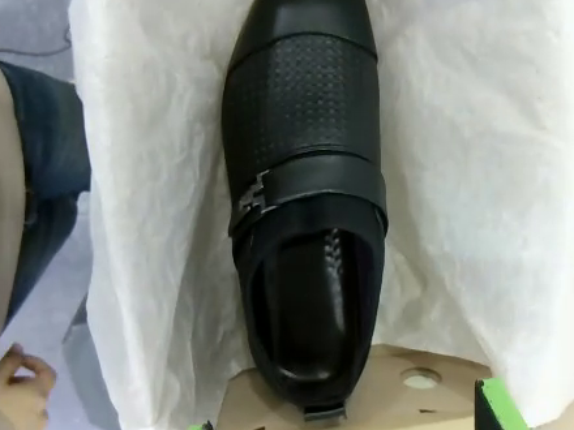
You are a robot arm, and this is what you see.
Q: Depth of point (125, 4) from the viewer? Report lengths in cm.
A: 17.9 cm.
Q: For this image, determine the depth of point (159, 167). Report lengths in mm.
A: 208 mm.
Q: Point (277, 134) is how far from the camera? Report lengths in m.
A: 0.226 m.
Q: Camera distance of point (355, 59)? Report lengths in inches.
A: 9.4 in.
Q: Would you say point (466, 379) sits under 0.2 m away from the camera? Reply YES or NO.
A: NO.
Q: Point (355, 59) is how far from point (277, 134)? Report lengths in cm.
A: 6.0 cm.
